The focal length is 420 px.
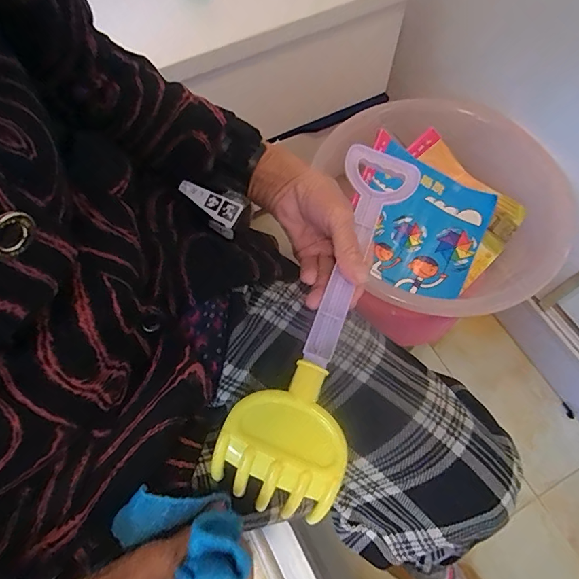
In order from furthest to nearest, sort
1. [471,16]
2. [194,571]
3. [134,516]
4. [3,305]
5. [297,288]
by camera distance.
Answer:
[471,16], [297,288], [134,516], [194,571], [3,305]

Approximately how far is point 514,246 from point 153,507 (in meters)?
0.631

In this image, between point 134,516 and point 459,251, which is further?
point 459,251

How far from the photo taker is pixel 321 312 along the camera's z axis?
33.3 centimetres

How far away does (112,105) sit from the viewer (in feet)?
1.099

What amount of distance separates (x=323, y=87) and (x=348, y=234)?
0.538m

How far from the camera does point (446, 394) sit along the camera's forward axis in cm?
31.6

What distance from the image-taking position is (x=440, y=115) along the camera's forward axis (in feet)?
2.252

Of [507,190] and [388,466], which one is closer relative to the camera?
[388,466]

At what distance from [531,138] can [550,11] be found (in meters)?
0.164

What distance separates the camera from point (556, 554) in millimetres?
711

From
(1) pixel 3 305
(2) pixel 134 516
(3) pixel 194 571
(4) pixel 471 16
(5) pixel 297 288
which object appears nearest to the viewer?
(1) pixel 3 305

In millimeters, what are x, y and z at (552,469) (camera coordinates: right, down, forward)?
(474, 324, 771)

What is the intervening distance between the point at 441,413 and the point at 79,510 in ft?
0.835

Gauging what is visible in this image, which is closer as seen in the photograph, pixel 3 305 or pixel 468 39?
pixel 3 305

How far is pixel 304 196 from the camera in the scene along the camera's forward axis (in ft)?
1.172

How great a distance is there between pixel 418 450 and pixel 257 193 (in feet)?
0.798

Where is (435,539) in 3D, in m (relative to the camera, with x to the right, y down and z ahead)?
(0.102, 0.174, 0.297)

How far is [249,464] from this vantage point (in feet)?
0.936

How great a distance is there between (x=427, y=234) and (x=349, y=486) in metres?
0.492

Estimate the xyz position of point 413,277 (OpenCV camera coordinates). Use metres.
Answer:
(0.199, -0.019, 0.679)

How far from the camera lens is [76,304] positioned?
0.246 m

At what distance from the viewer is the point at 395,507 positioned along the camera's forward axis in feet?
0.985
